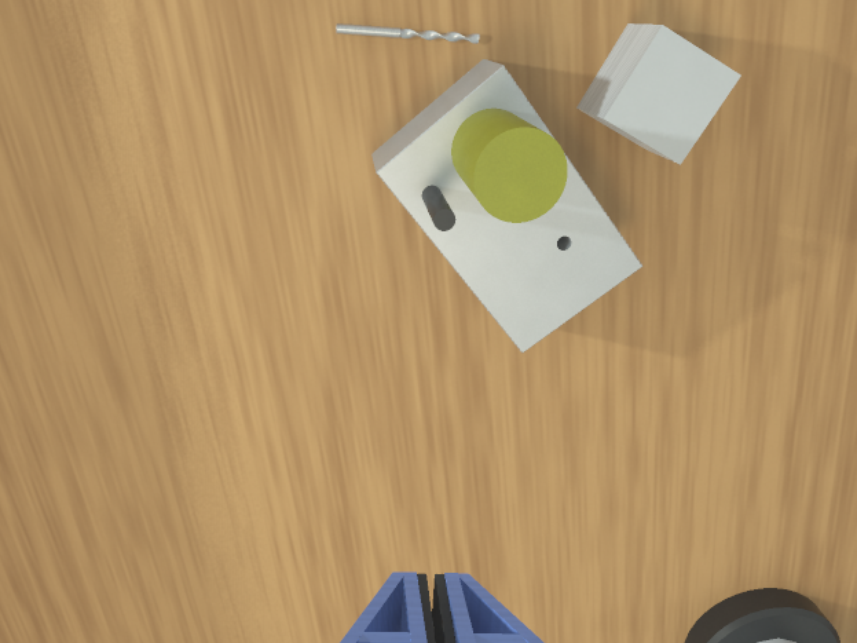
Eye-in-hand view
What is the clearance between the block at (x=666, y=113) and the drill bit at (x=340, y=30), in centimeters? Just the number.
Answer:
5
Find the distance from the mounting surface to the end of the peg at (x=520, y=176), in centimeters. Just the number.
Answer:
6
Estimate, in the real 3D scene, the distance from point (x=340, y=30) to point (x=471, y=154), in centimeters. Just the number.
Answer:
10
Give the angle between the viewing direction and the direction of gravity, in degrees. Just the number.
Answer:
22
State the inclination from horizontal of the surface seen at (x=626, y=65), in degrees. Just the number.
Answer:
90
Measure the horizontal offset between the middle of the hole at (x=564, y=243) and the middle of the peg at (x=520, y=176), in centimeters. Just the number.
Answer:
5
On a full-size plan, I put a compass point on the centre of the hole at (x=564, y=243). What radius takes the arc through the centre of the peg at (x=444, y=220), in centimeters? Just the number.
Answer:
6
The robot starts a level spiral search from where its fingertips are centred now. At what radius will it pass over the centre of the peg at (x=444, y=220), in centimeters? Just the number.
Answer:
3
